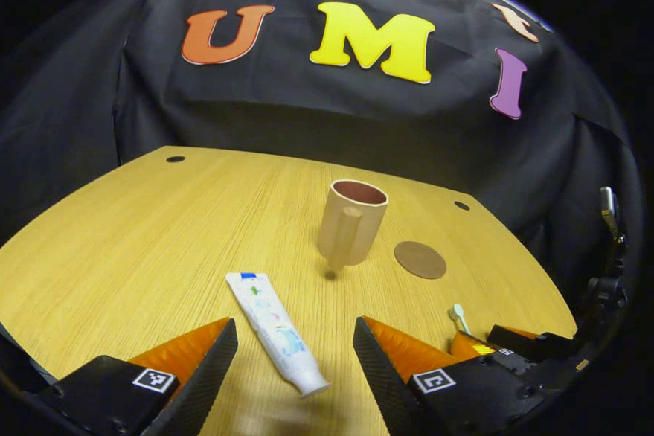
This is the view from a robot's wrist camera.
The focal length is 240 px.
Were the cup swapped with the toothpaste, would the cup move toward the right side of the frame?
no
If the cup slides right in the image, does the sideways gap between it and the toothpaste get smaller?
no
